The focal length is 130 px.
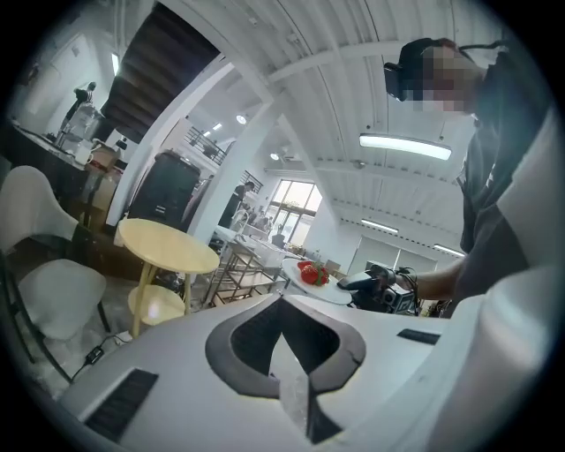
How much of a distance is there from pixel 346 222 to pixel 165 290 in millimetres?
5777

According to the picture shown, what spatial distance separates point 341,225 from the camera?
17.563 feet

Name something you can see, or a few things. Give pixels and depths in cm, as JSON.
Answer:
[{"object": "round pale-yellow table", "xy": [169, 243], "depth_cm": 55.3}, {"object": "plate", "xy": [313, 286], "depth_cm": 21.7}]

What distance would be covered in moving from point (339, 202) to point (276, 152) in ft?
14.206

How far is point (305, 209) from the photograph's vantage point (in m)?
5.803

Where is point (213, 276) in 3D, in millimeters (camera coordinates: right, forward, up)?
(-711, 1203, -503)

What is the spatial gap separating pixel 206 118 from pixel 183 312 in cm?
742.3

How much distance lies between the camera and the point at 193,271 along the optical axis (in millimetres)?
478

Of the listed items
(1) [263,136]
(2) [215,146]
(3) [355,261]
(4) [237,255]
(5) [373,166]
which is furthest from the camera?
(2) [215,146]

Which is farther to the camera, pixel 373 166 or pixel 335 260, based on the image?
pixel 335 260

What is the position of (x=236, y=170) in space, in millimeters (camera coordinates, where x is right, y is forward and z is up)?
(-515, 1329, 606)

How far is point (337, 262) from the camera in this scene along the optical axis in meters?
5.103

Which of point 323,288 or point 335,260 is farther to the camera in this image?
point 335,260

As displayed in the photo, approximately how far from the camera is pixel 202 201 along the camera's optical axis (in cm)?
129.8

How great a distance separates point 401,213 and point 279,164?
6.015 meters

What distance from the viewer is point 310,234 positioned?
5775 mm

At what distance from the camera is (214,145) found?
564.0cm

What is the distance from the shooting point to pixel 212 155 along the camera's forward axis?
571.7 cm
